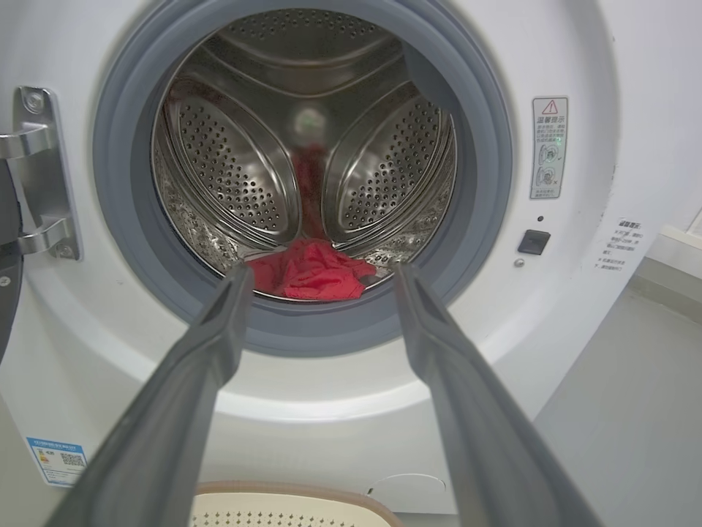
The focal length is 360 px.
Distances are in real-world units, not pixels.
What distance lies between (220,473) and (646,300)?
1.473 metres

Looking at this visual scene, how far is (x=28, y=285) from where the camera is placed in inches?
11.68

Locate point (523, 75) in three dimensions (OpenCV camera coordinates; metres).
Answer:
(0.124, -0.135, 0.257)

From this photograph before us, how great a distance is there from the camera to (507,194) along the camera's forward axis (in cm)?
30.5

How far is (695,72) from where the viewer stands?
245mm

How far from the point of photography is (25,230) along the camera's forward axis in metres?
0.267

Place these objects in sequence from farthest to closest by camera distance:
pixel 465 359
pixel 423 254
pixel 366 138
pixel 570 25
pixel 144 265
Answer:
pixel 366 138
pixel 423 254
pixel 144 265
pixel 570 25
pixel 465 359

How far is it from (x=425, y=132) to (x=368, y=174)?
5.20 inches

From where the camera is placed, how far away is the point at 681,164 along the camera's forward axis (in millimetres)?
280

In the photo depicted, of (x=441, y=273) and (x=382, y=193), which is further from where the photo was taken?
(x=382, y=193)

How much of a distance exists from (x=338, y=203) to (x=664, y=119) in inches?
21.31

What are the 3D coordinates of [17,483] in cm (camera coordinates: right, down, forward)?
(-48.2, 32.1, 47.8)

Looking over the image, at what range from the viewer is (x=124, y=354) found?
0.358 metres

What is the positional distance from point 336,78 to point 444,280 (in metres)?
0.439

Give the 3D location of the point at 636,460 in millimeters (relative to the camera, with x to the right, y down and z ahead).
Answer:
(577, 397, 736)

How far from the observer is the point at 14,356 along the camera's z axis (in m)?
0.338

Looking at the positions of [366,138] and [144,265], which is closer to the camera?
[144,265]

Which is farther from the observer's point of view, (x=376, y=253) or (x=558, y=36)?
(x=376, y=253)

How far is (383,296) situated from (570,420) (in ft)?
2.168

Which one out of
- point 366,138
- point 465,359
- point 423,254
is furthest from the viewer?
point 366,138

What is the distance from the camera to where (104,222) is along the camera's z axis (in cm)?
29.4

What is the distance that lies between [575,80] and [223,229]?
626mm

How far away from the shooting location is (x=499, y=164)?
290mm
